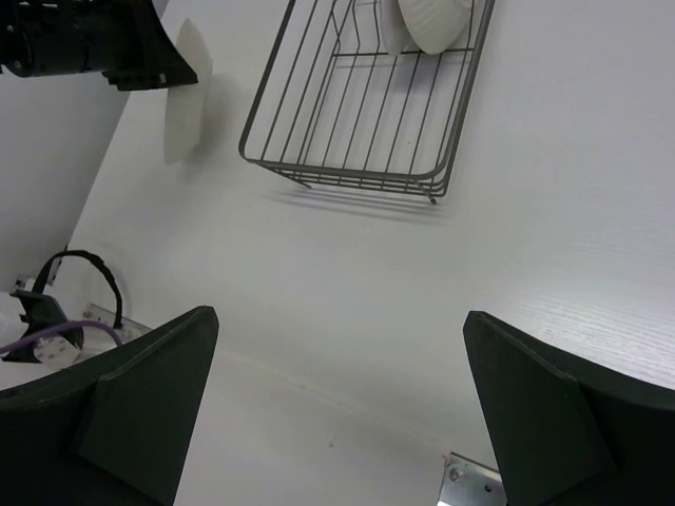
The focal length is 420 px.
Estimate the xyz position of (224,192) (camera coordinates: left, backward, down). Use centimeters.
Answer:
(18.4, -62.8, -10.0)

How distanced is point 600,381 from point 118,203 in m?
0.800

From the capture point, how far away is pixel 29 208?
2.609ft

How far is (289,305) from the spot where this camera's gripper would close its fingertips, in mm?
388

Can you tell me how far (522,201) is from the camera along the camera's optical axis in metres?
0.443

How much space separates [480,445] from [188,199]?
536mm

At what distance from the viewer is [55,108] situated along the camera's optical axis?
80.0 centimetres

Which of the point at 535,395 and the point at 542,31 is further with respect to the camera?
the point at 542,31

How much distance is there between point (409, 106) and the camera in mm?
528

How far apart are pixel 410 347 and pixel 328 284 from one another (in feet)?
0.421

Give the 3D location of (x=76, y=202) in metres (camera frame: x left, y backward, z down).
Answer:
(0.567, -0.866, -0.116)

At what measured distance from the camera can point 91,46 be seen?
392 mm

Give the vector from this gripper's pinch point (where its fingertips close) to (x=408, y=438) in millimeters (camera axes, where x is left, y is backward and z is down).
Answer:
(-68, -276, 163)

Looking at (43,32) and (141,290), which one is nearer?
(43,32)

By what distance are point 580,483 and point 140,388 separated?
93 millimetres

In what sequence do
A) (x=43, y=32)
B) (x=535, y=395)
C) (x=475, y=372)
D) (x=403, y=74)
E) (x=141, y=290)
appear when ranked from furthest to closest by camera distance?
(x=141, y=290), (x=403, y=74), (x=43, y=32), (x=475, y=372), (x=535, y=395)

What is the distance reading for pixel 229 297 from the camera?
57.3cm

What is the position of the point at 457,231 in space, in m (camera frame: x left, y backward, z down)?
(-0.125, -0.465, -0.030)

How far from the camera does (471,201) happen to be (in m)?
0.466

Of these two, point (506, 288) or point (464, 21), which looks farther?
point (464, 21)

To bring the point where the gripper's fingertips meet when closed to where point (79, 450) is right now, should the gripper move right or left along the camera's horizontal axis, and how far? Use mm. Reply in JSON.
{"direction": "left", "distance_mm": 45}

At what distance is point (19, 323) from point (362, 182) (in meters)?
0.433

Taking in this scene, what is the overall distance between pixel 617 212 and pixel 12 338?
0.670 metres

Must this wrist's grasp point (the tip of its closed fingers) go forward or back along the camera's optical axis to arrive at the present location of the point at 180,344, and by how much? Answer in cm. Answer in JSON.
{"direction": "back", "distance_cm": 3.1}

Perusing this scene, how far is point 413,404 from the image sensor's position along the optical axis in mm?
436

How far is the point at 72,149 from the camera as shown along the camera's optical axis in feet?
2.756

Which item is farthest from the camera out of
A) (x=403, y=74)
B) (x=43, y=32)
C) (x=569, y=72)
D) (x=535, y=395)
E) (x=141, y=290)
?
(x=141, y=290)
